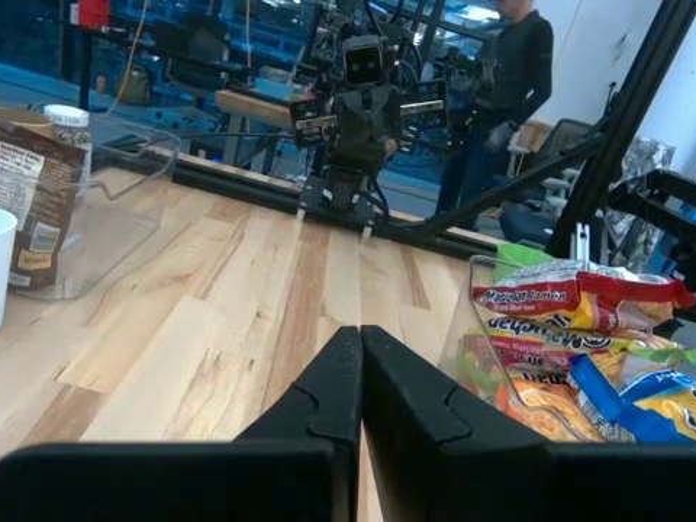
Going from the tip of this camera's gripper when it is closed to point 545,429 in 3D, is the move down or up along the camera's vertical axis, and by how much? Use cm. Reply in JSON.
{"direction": "down", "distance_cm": 8.1}

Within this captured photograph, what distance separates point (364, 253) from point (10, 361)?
1.505 ft

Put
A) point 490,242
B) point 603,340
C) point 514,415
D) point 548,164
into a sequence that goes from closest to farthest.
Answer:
point 514,415 < point 603,340 < point 548,164 < point 490,242

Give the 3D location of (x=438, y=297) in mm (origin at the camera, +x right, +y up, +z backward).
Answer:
(114, -47, -604)

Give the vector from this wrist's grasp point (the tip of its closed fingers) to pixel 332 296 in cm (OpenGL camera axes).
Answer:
(-2.2, -2.0, -41.6)

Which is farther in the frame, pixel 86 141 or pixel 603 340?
pixel 86 141

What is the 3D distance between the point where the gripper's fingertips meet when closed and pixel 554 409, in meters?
0.237

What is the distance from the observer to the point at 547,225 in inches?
100.57

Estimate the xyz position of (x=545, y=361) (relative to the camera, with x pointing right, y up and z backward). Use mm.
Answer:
(149, -76, -362)

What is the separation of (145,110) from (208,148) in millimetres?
2612

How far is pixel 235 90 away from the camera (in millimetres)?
2032

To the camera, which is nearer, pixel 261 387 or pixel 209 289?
pixel 261 387

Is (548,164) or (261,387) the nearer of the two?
(261,387)

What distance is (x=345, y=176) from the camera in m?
0.729

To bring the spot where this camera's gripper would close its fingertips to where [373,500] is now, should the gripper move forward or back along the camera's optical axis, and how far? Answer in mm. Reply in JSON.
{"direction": "forward", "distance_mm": 179}

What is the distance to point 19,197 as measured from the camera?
0.352 meters

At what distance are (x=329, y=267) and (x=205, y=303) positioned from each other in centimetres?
19.5

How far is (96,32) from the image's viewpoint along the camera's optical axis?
385.5 cm

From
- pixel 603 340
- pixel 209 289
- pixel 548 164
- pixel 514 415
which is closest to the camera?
pixel 514 415

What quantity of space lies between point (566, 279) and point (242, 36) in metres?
4.612

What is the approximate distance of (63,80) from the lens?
4.443 meters

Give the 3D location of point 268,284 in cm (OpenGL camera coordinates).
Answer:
(-8.7, -2.6, -50.9)

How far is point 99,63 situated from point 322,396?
5.179 m

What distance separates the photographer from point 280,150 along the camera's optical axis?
3.099 m

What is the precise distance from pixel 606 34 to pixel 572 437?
4.814 metres

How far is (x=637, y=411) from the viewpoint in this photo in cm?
26.3

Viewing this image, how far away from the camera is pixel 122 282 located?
432 mm
